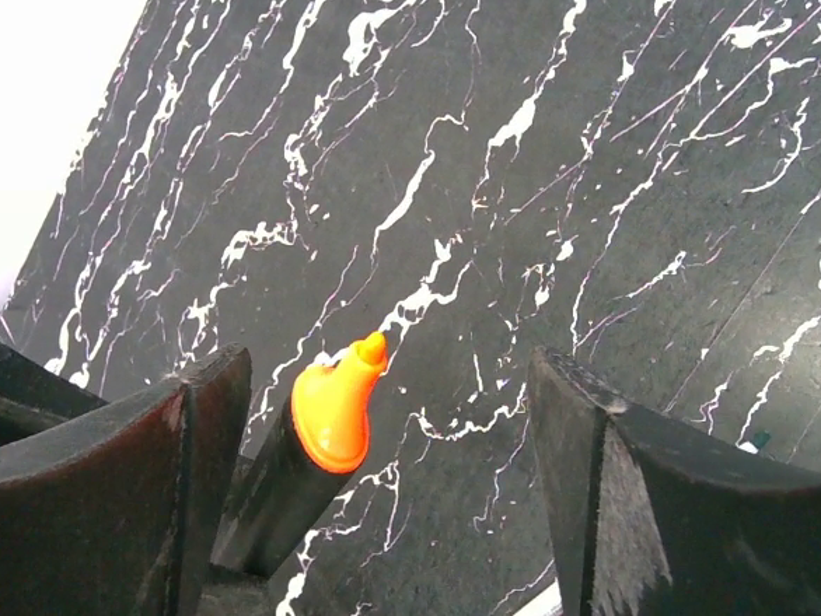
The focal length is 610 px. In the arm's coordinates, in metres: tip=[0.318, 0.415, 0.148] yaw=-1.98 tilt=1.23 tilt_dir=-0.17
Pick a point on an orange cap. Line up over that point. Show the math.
Orange cap: at (331, 388)
Where the gripper would land: (568, 399)
Offset right in the image ~ 0.007 m (measured parallel to the ground, though from here the point appears left of the landing spot)
Offset up in the image ~ -0.011 m
Image right, in the arm's axes = (cos(yaw), sin(yaw)) = (cos(-1.98), sin(-1.98)) = (-0.398, -0.917)
Image up, in the arm's axes = (-sin(yaw), cos(yaw)) = (0.917, -0.398)
Move = offset right * image right + offset up * image up = 0.007 * (-0.398, -0.917) + (-0.011) * (0.917, -0.398) = (-0.013, -0.002) m
Target = tip + move = (0.318, 0.415) + (-0.013, -0.002) = (0.305, 0.413) m
Length of the move = sqrt((-0.013)**2 + (-0.002)**2) = 0.013 m
Lined up before moving (within 0.02 m)? 0.013 < 0.02, so yes
